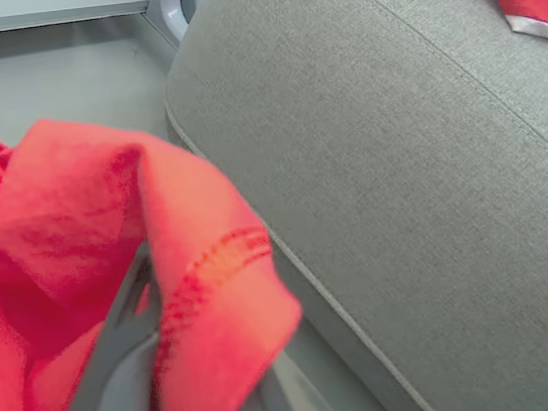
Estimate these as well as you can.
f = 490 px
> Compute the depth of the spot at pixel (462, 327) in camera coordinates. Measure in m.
Looks like 0.403m.
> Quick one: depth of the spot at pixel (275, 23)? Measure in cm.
The depth is 41.9cm.
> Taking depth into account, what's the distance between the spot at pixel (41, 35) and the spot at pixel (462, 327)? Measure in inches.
Straight line: 26.2in.
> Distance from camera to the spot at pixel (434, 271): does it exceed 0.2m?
Yes
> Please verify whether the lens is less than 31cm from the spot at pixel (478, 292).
No
